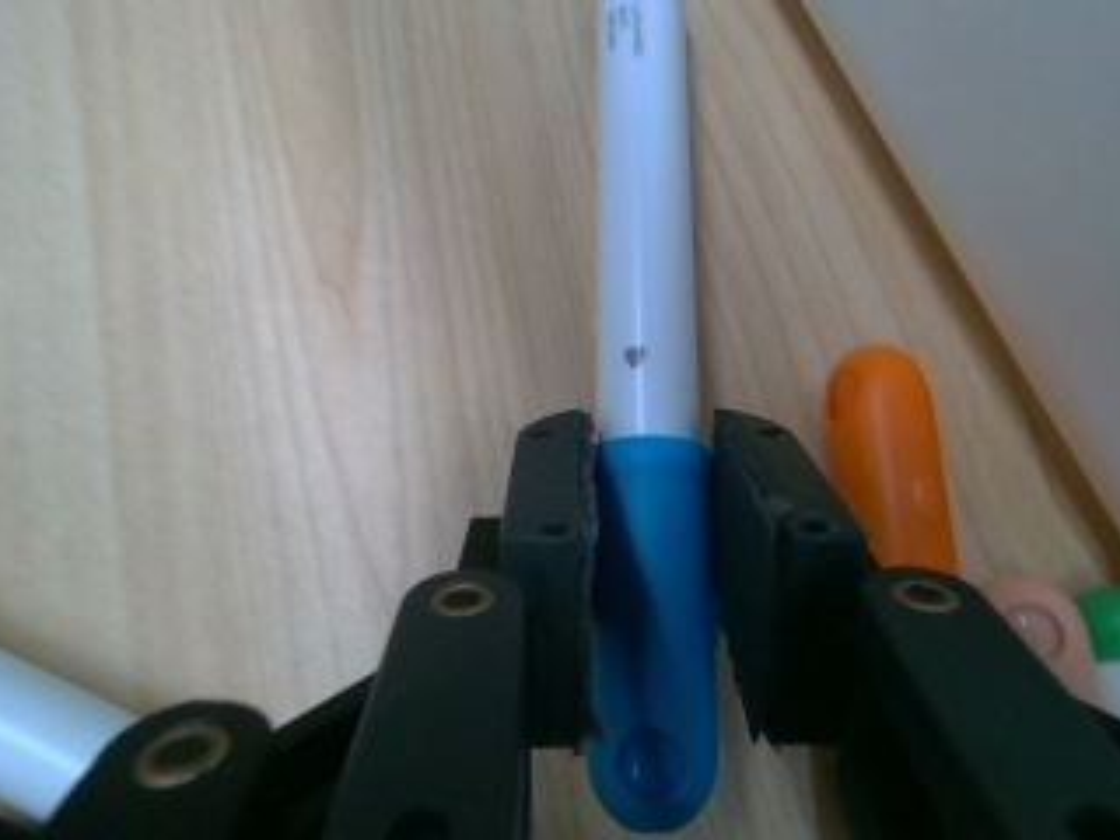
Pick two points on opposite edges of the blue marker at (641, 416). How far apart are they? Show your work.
Real size ≈ 1.2 cm
Edge pixels: (600, 416), (698, 416)
Apparent size = 698 − 600 = 98 px
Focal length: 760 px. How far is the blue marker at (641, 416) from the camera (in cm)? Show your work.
Depth = focal length × real size / apparent size = 760 × 1.2 / 98 = 9.3 cm
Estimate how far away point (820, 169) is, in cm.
13.7
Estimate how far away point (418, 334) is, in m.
0.12
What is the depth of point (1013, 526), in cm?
12.3
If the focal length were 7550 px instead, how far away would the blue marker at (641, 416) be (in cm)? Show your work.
Depth = focal length × real size / apparent size = 7550 × 1.2 / 98 = 92.4 cm
